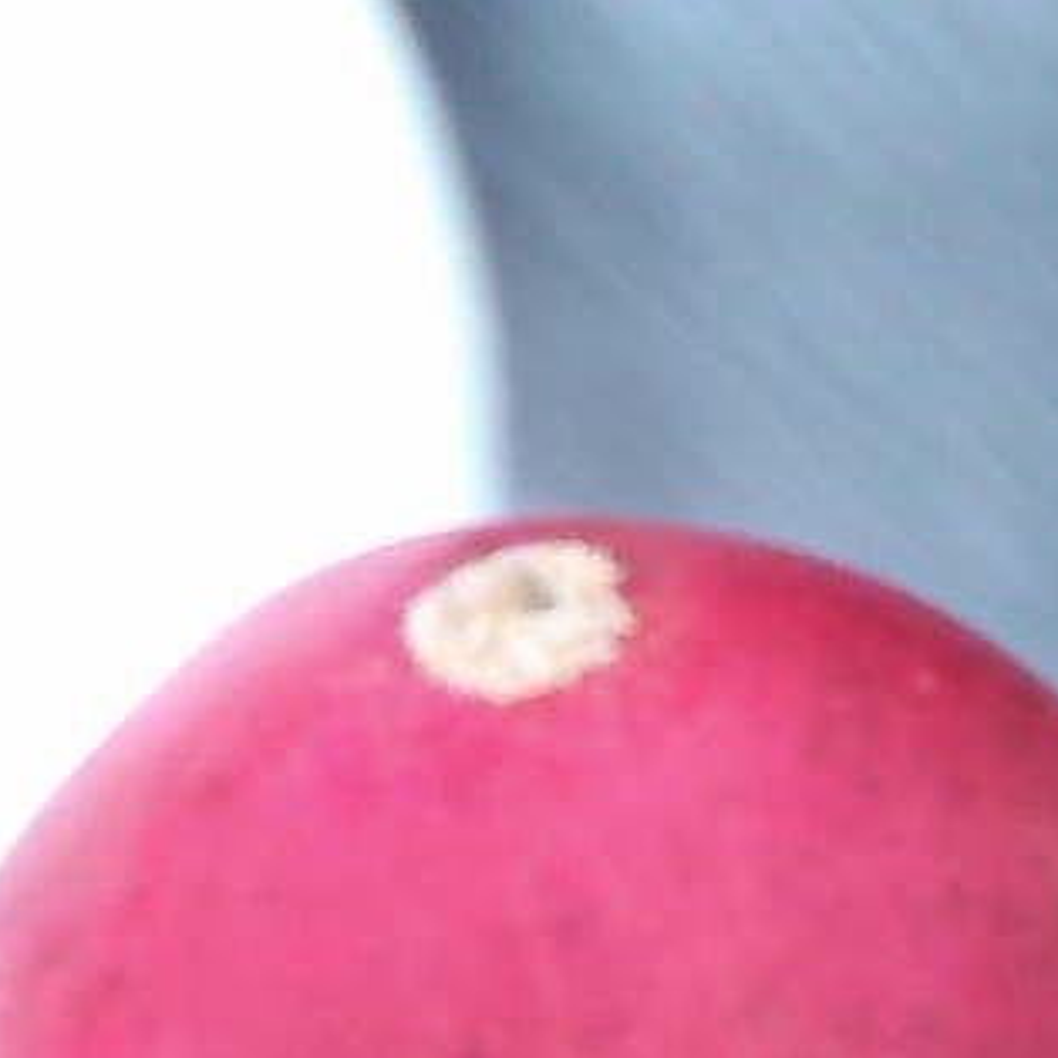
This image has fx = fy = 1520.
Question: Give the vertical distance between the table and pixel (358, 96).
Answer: 0.018 meters

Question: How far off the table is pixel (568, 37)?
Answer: 0.000 meters

